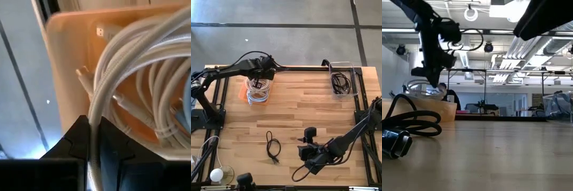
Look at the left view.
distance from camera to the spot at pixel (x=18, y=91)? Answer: 182.9 cm
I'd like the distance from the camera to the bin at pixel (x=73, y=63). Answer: 18.6 cm
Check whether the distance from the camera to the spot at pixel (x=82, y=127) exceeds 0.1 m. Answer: No
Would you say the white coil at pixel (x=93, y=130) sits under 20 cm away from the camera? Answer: Yes
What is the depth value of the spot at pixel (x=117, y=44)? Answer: 14.7 cm
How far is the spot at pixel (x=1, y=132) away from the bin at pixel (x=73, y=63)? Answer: 265.3 cm
